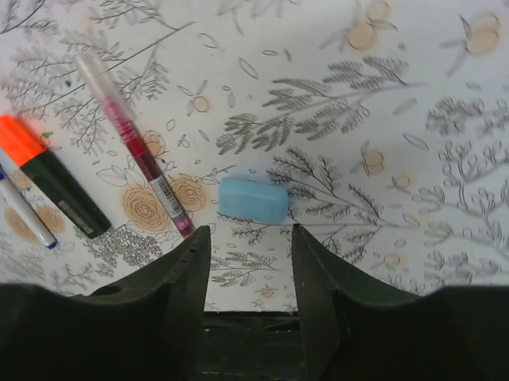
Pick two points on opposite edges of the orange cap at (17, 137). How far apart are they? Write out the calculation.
True size ≈ 2.3 cm
Opposite edges: (4, 151), (26, 129)
Apparent size = √((26 − 4)² + (151 − 129)²) = 31 px
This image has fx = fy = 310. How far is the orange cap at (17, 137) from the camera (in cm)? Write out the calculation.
Depth = focal length × true size / apparent size = 310 × 2.3 / 31 = 23.0 cm
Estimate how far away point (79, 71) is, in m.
0.187
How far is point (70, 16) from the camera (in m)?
0.172
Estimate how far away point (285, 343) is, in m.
0.268
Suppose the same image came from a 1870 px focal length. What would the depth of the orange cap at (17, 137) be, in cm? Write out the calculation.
Depth = focal length × true size / apparent size = 1870 × 2.3 / 31 = 138.7 cm
